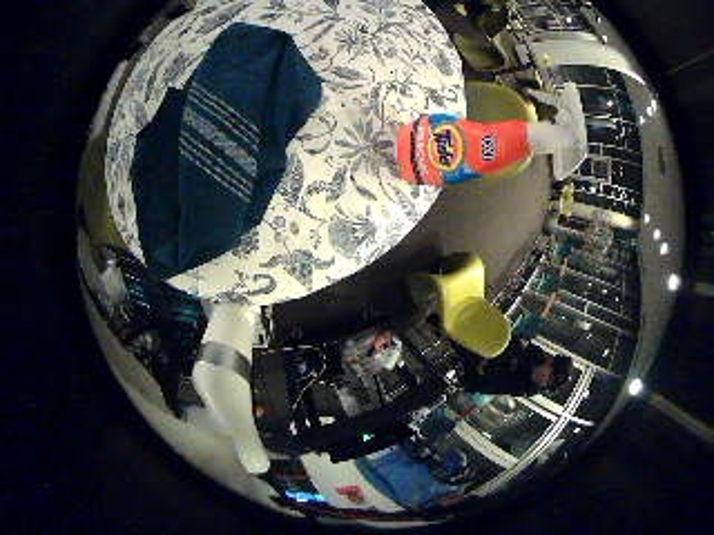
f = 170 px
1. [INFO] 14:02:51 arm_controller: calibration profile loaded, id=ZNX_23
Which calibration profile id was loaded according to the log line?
The loaded calibration profile id was ZNX_23.
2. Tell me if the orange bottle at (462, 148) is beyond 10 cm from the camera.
yes
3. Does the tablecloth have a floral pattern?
Yes, the tablecloth has a floral pattern.
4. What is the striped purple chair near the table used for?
The chair is plain yellow-green, not striped purple; it's for sitting.
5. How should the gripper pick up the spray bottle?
Grasp it around the body, avoiding the trigger.
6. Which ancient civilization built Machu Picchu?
The Inca.
